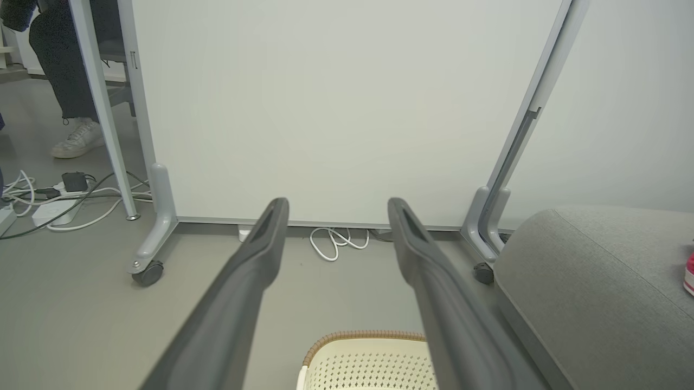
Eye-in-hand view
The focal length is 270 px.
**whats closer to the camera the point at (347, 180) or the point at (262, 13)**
The point at (262, 13), by the look of it.

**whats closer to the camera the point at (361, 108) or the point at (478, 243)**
The point at (361, 108), by the look of it.

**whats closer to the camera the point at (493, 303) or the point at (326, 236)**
The point at (493, 303), by the look of it.

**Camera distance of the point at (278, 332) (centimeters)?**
58.0cm or so.

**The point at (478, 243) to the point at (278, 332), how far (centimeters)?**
About 66.2cm.

